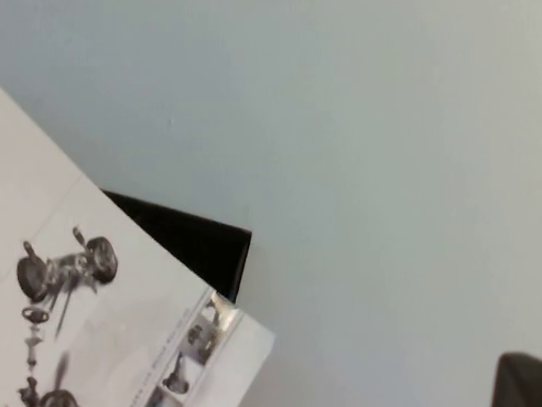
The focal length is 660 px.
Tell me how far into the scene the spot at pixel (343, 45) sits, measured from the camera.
44.5 centimetres

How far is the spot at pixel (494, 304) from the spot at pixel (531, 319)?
3.4 centimetres

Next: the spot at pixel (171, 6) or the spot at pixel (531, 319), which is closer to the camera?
The spot at pixel (171, 6)

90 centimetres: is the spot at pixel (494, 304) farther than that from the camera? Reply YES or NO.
NO

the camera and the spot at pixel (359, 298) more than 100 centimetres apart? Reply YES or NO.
NO

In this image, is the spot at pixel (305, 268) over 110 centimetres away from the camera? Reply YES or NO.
NO

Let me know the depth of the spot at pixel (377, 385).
56.2 centimetres

